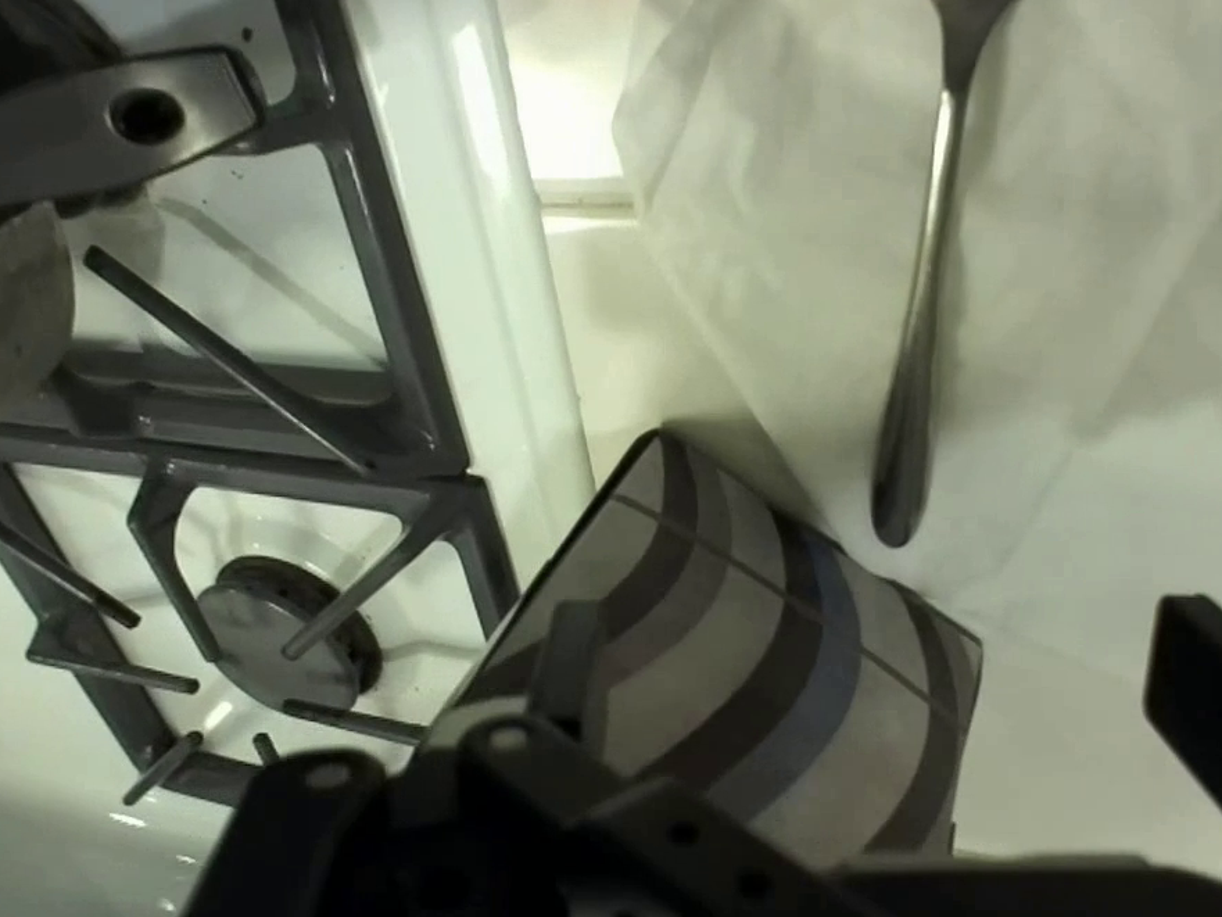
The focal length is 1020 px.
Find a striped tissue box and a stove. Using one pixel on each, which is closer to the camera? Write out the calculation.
Striped tissue box: at (758, 665), depth ≈ 24.2 cm
Stove: at (473, 208), depth ≈ 27.1 cm
Comparison: 24.2 < 27.1
Closer: striped tissue box
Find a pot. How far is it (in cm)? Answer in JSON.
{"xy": [9, 312], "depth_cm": 27.5}
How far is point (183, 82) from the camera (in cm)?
19.3
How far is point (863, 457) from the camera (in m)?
0.266
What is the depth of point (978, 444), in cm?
25.4
